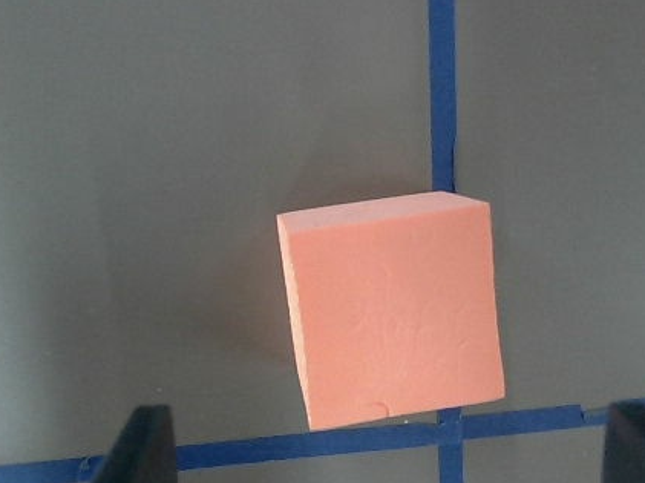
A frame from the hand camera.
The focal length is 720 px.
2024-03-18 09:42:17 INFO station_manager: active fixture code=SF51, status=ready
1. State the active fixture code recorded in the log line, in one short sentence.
The active fixture code is SF51.
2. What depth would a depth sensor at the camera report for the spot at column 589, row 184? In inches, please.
10.8in
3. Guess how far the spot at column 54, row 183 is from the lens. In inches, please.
10.1in
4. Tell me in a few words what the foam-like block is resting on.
a grey surface with tape lines
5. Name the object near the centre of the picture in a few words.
an orange cube
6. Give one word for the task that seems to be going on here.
grasping
